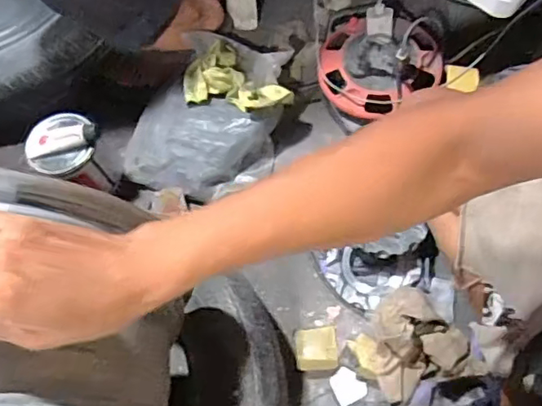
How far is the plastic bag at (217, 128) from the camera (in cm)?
91.9
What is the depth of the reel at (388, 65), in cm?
88.7
